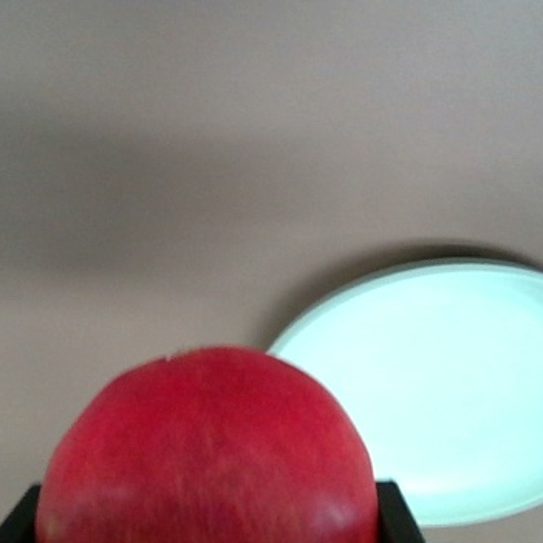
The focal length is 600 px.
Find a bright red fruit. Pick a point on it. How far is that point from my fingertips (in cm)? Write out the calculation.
Where the fingertips would meet: at (215, 498), depth ≈ 16.4 cm
Bright red fruit: at (208, 506), depth ≈ 10.7 cm
Ahead = object depth − fingertip depth = 10.7 − 16.4 = -5.7 cm
Right of the fingertips ≈ 0.3 cm
Down from the fingertips ≈ -1.9 cm
Distance = √(ahead² + right² + down²) = √((-5.7)² + 0.3² + (-1.9)²) = 6.0 cm
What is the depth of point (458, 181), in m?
0.293
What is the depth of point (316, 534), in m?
0.110
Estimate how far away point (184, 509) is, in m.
0.106
